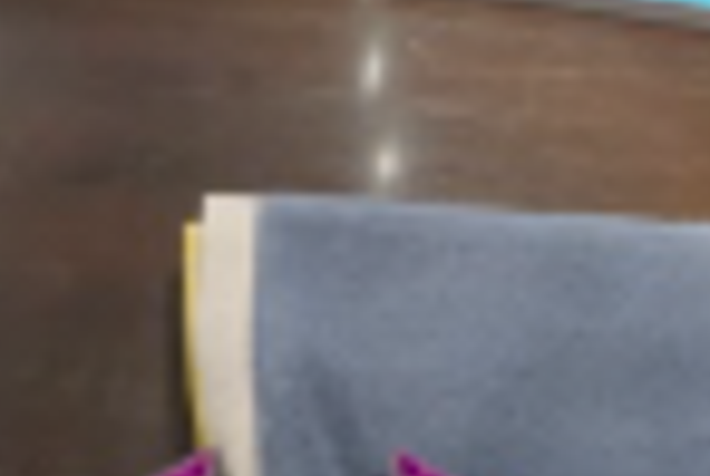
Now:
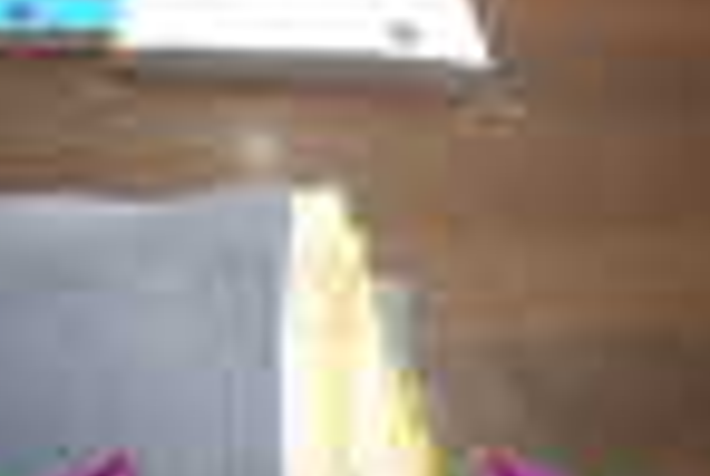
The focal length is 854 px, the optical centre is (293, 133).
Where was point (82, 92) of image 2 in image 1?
out of view
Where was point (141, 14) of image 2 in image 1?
out of view
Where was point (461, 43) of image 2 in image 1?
out of view
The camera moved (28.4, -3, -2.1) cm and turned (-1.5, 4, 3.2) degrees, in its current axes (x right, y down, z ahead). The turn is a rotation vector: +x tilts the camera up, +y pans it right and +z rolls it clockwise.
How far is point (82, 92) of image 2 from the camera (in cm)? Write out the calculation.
In image 1: out of view, so can't triangulate
Estimated depth: about 40.1 cm
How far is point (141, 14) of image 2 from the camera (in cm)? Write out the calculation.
In image 1: out of view, so can't triangulate
Estimated depth: about 42.8 cm
